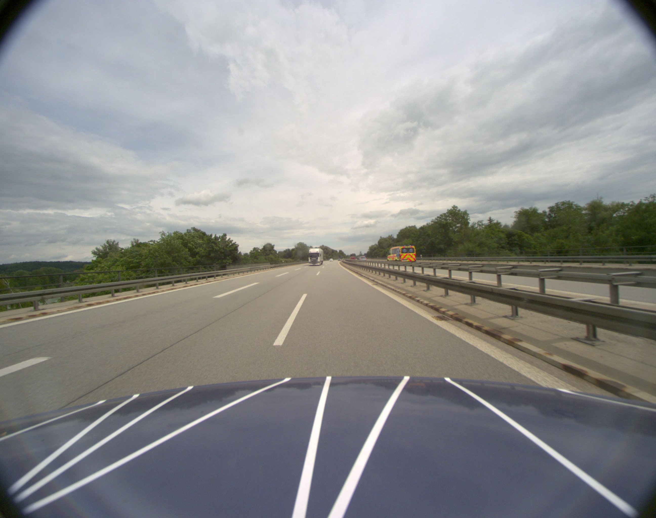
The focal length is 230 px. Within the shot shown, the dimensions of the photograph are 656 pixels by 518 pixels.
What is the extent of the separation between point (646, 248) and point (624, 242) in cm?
279

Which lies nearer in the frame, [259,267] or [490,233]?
[259,267]

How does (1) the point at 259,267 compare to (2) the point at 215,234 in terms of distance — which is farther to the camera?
(2) the point at 215,234

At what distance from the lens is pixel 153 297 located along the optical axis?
443 inches

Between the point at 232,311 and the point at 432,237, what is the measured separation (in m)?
65.5

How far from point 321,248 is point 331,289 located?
42.4m

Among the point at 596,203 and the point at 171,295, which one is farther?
the point at 596,203

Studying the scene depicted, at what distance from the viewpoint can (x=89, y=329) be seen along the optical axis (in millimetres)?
5942

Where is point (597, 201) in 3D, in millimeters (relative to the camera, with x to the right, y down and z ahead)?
(81126, -18090, 69782)

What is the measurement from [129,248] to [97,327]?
2927 inches

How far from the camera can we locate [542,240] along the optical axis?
5836 centimetres

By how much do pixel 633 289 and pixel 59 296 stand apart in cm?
1474

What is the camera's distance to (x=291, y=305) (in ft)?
27.2

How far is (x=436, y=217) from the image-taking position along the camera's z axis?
65271 millimetres

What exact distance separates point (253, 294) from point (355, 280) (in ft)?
24.1

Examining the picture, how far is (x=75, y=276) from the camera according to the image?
31.3ft

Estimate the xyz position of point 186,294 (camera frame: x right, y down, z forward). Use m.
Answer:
(-7.38, 1.67, 11.92)

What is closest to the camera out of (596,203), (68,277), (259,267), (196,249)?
(68,277)

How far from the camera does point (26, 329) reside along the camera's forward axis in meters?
5.96

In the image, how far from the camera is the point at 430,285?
7646 millimetres

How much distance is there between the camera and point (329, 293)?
11.0 metres

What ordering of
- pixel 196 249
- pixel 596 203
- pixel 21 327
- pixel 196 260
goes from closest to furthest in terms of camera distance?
pixel 21 327
pixel 196 260
pixel 196 249
pixel 596 203

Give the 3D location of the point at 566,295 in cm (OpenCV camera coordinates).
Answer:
(645, 93, 625)
